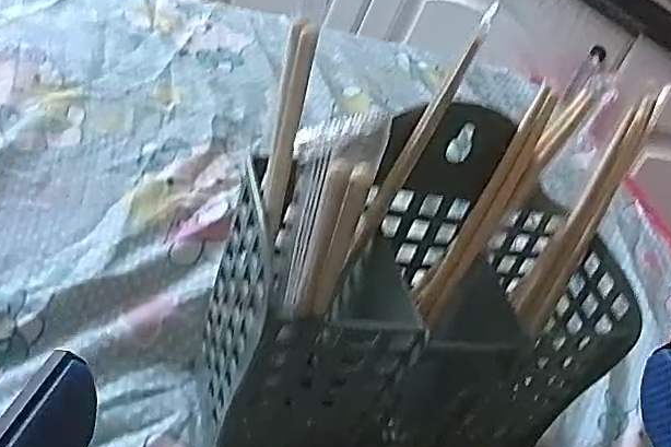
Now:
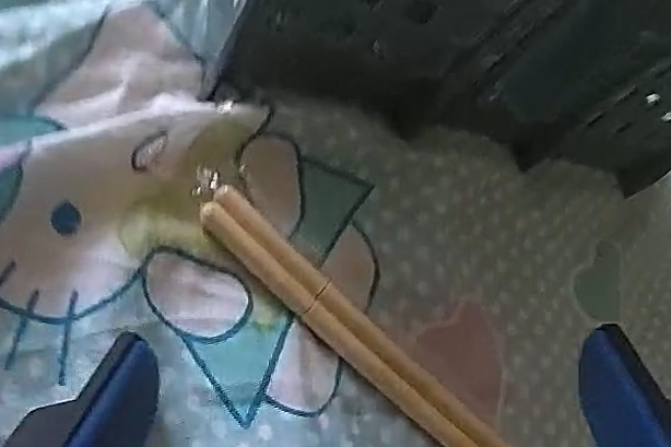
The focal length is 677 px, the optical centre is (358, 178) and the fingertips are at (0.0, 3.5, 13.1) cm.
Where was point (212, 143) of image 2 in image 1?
out of view
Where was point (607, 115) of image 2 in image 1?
[467, 430]
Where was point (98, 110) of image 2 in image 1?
out of view
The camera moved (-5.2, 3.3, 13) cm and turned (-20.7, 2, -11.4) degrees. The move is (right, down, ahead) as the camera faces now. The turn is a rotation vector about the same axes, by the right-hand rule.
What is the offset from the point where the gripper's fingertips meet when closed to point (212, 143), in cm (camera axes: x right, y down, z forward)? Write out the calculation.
Match in image 1: out of view, so can't triangulate
Estimated depth ≈ 14.9 cm
Right of the camera = (x - centre x) · depth / focal length = (212 - 358) · 14.9 / 677 = -3.2 cm
Down from the camera = (y - centre y) · depth / focal length = (143 - 178) · 14.9 / 677 = -0.8 cm
From the fingertips = (right, down, depth) - fingertips = (-3.2, -0.8, 14.9) - (0.0, 3.5, 13.1) = (-3.2, -4.3, 1.8) cm
If I closed now, would that point be between the fingertips? no
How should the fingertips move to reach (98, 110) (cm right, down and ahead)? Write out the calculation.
Match in image 1: out of view, so can't triangulate
Estimated depth ≈ 13.9 cm
Right of the camera ≈ -5.6 cm
Down from the camera ≈ -1.5 cm
From the fingertips = (right, down, depth) - fingertips = (-5.6, -1.5, 13.9) - (0.0, 3.5, 13.1) = (-5.6, -5.0, 0.8) cm
If I closed now, would that point be between the fingertips? no
